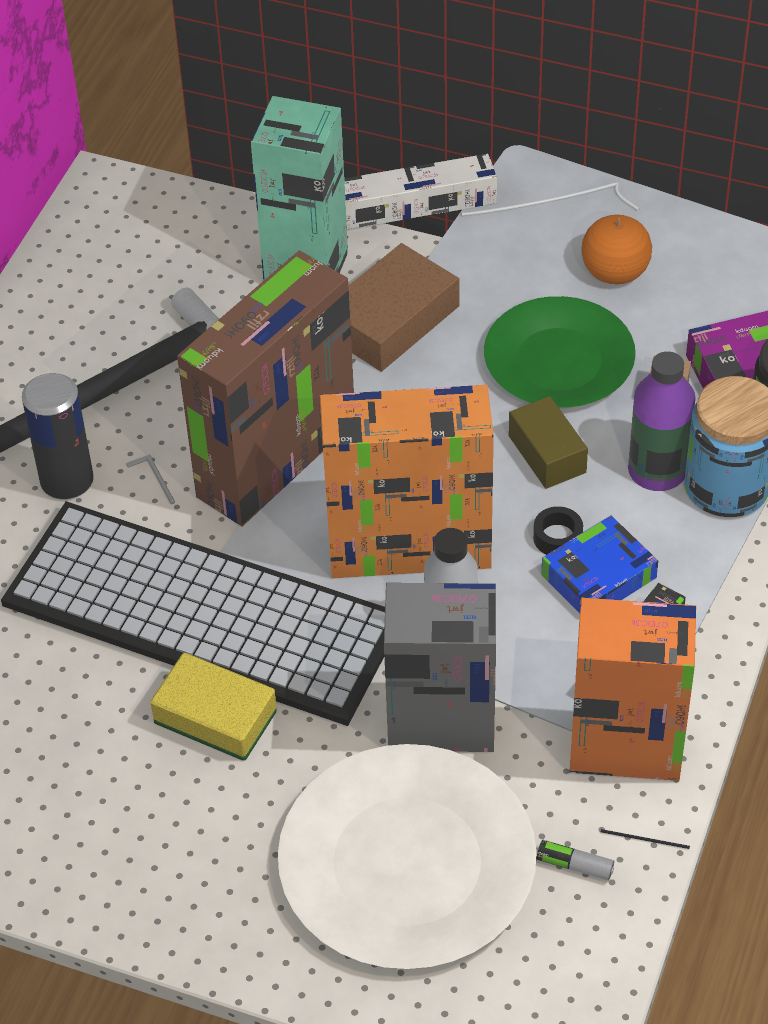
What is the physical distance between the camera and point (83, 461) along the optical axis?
2.310 metres

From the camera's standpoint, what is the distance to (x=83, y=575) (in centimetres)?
225.6

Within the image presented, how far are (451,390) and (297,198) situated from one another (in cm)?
35.5

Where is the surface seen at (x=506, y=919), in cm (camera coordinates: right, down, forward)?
(10.4, 34.5, 201.7)

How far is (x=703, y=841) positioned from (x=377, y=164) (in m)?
1.153

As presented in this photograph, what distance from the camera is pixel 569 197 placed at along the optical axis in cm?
258.4

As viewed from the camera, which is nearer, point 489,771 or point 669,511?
point 489,771

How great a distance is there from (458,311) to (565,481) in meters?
0.253

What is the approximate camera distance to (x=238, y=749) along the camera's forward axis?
2130mm

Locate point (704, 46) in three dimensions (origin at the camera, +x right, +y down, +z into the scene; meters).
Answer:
(0.353, -0.512, 2.619)

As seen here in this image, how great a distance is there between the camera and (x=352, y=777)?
2114 millimetres

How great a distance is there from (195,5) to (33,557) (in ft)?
2.855

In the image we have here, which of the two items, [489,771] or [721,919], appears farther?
[721,919]

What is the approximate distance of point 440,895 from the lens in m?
2.047

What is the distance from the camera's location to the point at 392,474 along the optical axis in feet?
7.060

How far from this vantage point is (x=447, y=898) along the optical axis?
2.045 metres

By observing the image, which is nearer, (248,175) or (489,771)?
(489,771)
